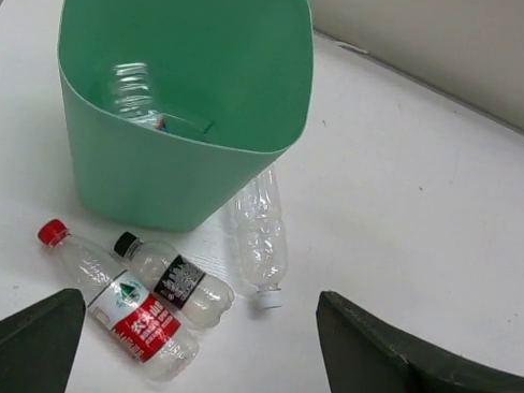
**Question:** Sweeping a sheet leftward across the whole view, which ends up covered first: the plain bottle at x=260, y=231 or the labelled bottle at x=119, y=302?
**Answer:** The plain bottle.

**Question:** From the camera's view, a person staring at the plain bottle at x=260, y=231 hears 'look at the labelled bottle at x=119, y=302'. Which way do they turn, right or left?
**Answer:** Left.

